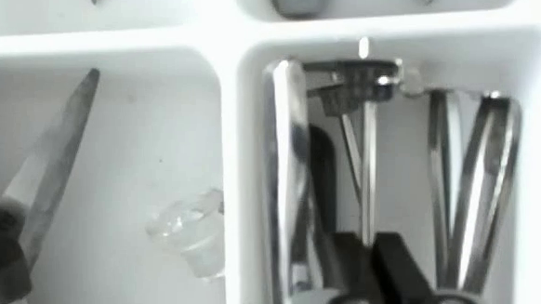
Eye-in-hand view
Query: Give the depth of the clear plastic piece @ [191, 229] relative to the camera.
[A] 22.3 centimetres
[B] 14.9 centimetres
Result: [A] 22.3 centimetres
